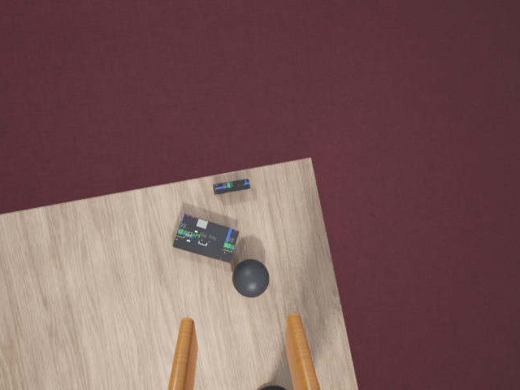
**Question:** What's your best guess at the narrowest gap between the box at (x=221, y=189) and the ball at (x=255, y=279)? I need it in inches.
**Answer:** 4.2

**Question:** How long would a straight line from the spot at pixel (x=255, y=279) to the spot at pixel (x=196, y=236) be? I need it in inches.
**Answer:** 4.2

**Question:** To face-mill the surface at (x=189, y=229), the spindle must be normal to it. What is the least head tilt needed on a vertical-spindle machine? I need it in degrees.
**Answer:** 0

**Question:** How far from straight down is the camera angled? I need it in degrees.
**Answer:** 20

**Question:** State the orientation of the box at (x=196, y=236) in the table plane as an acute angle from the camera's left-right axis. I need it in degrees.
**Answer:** 18

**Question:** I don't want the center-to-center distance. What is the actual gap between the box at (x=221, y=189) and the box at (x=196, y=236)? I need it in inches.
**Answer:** 1.7

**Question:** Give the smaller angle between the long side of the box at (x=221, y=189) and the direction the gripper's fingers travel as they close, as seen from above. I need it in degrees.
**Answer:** 8

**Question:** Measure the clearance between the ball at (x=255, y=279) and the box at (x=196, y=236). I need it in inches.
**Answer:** 0.4

